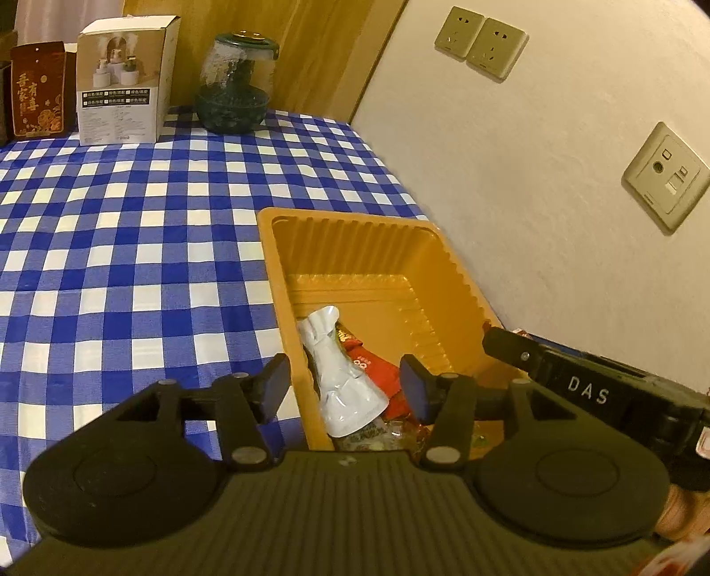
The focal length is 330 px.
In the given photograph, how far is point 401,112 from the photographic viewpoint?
21.67 inches

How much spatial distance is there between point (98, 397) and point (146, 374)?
0.046 metres

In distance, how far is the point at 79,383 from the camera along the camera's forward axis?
18.7cm

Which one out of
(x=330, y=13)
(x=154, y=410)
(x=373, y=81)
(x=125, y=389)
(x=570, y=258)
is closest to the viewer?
(x=154, y=410)

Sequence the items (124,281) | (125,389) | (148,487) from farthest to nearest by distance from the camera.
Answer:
1. (124,281)
2. (125,389)
3. (148,487)

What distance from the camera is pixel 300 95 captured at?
0.593 metres

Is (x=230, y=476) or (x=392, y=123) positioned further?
(x=392, y=123)

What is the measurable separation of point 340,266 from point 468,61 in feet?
1.238

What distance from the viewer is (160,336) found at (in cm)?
24.4

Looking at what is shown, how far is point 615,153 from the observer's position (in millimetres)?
251

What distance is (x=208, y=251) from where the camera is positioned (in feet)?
1.055

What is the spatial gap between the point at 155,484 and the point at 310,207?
1.334 feet

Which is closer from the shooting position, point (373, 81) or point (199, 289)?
point (199, 289)

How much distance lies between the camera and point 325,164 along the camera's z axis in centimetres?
52.0

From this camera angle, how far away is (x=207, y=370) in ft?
0.791

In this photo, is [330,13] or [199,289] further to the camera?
[330,13]

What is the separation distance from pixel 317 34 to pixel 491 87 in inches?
13.39

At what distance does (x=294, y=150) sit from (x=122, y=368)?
428 millimetres

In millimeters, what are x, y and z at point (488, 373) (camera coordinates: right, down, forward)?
(141, 92, 293)

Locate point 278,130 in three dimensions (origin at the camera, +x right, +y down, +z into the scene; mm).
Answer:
(-122, -272, 549)

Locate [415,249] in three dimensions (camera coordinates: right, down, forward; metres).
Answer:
(0.082, -0.036, 0.381)

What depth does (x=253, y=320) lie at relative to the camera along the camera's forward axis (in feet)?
0.947

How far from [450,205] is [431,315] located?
205 millimetres
